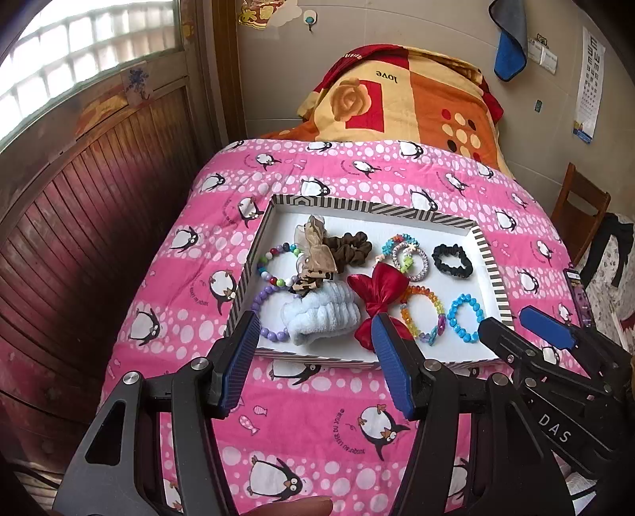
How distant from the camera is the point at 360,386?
0.221 metres

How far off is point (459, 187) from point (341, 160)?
245 millimetres

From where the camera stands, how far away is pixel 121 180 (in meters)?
0.330

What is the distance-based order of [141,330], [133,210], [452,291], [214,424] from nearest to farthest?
1. [214,424]
2. [141,330]
3. [452,291]
4. [133,210]

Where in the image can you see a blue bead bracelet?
[465, 316]

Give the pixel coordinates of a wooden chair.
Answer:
(574, 226)

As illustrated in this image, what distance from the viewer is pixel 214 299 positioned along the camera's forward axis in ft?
0.908

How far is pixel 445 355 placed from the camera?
0.237 metres

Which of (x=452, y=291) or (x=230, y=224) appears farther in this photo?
(x=230, y=224)

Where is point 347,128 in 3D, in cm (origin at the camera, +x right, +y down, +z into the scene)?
(7.5, -29.4, 48.6)

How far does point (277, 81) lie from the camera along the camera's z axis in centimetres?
60.1

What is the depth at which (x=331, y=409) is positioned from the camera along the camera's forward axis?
0.207 metres

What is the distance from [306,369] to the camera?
23.3cm

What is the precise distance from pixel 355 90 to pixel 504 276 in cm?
51.0

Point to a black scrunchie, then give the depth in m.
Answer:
(453, 259), 0.324 m

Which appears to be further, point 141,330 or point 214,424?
point 141,330

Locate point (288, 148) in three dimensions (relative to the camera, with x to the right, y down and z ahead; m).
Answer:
(-0.053, -0.232, 0.472)

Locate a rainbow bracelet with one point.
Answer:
[422, 312]

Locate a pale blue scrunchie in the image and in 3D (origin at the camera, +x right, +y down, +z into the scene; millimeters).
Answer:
[321, 312], at (7, 48, 218)

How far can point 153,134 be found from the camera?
38.2 cm

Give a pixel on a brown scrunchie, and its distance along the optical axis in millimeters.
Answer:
(349, 247), 303 millimeters

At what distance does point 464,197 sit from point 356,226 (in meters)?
0.244

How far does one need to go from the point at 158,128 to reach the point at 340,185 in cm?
40.8
